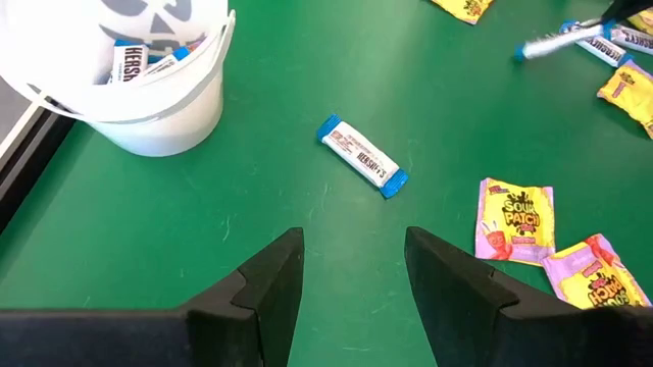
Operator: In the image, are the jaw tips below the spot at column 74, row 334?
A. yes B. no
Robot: B
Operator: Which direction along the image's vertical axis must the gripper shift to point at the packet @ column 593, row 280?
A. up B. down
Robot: B
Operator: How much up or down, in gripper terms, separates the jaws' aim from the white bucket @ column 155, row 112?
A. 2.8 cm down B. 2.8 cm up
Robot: B
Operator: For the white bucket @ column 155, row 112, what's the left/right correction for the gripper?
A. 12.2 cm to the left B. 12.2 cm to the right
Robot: A
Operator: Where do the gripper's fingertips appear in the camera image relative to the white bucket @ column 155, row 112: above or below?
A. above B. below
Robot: B
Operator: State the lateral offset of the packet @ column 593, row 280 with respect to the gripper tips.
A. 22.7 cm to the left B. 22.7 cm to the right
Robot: B
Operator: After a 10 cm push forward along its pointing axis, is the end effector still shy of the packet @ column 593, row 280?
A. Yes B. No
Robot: A
